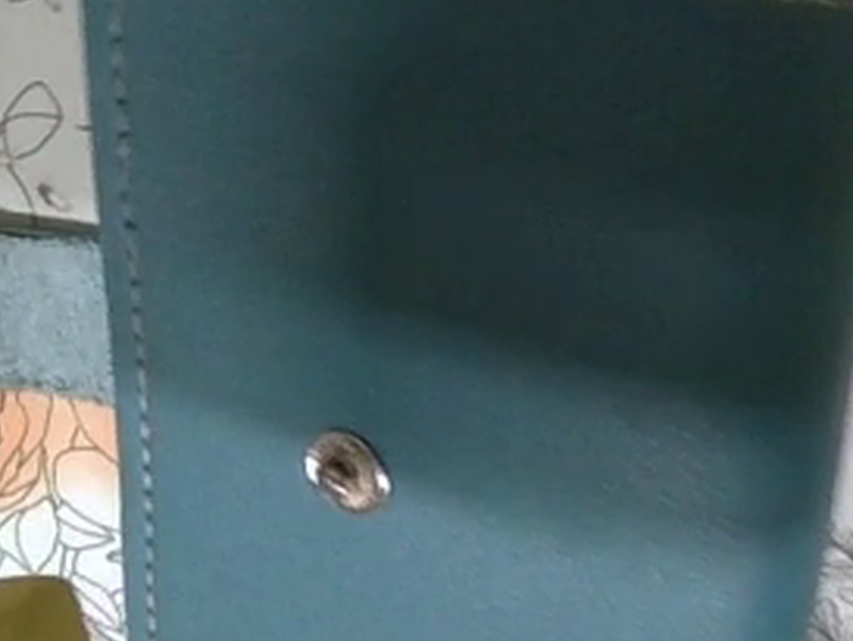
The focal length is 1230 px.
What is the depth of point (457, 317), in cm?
10.4
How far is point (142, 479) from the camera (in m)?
0.121
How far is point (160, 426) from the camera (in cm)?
11.8
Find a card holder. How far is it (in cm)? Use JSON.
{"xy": [488, 186], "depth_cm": 9.9}
